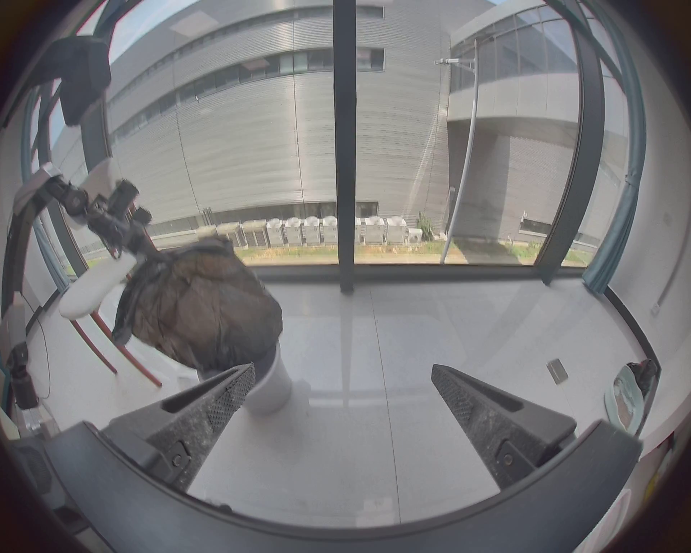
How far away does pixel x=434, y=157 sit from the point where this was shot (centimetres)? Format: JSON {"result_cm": 70.2}
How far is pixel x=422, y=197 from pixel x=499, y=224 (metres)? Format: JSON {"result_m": 0.532}
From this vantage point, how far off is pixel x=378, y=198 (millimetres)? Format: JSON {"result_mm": 826}
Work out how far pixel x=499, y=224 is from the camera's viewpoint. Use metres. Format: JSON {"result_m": 0.872}
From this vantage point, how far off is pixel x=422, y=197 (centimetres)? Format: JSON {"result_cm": 82.0}
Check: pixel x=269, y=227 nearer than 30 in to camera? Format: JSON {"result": false}
